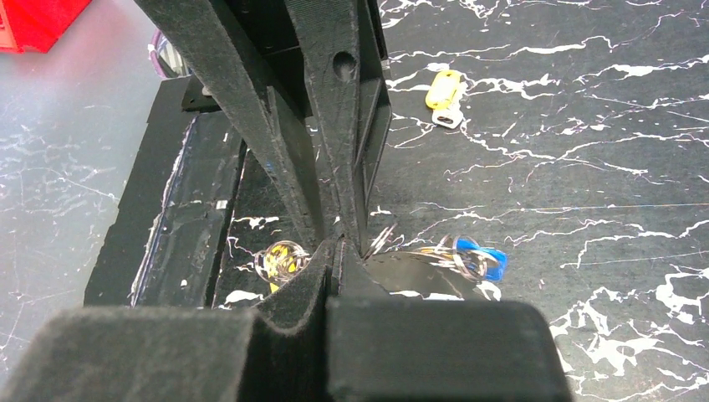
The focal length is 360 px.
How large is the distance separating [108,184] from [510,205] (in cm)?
38.4

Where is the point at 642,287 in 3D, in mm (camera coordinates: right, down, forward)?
(183, 53, 228)

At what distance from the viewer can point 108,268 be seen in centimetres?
32.0

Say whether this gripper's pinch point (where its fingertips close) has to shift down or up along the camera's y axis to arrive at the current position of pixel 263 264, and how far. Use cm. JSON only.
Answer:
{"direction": "down", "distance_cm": 3.0}

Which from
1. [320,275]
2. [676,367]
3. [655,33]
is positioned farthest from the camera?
[655,33]

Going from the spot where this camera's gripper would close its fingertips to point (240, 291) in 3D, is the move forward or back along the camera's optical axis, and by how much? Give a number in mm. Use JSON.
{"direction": "forward", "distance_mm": 135}

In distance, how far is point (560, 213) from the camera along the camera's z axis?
0.853 feet

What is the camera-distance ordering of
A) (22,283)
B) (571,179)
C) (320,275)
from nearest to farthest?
(320,275)
(571,179)
(22,283)

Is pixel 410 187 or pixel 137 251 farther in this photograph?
pixel 137 251

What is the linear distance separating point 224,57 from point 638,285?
26.9cm

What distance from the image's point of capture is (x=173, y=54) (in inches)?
17.77

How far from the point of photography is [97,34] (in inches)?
20.27

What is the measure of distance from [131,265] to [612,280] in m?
0.372

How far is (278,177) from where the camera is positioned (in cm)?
14.6

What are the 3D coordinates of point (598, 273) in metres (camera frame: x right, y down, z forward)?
(0.160, 0.045, 0.237)

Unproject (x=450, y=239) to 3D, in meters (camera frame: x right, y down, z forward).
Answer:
(0.070, 0.026, 0.268)

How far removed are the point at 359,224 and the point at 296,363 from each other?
10.3cm

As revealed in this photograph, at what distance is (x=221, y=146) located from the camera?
0.364 meters

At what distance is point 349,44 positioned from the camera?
119 millimetres

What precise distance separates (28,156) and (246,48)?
1.499ft

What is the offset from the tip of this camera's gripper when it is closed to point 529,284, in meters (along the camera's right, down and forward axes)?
(0.125, 0.036, 0.093)

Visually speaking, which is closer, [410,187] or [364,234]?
[364,234]

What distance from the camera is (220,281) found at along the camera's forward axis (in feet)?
0.958

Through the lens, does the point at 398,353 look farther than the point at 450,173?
No

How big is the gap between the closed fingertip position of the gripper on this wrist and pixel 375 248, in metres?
0.129

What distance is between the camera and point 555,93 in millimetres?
306

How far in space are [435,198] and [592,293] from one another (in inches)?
4.82
